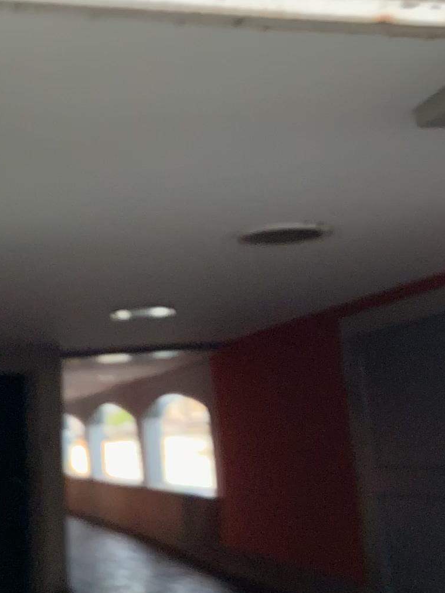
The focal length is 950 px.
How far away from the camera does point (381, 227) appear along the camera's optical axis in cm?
365

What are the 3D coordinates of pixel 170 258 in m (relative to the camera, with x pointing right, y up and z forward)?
(-0.22, 0.16, 4.03)

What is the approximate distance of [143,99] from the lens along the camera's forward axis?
202cm

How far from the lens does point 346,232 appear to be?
12.1 ft

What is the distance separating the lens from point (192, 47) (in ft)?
5.76

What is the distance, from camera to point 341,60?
6.12 feet

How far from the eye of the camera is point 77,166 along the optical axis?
8.19ft

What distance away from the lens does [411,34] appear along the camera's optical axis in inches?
69.1

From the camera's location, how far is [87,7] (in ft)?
5.11

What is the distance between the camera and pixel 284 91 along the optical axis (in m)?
2.02
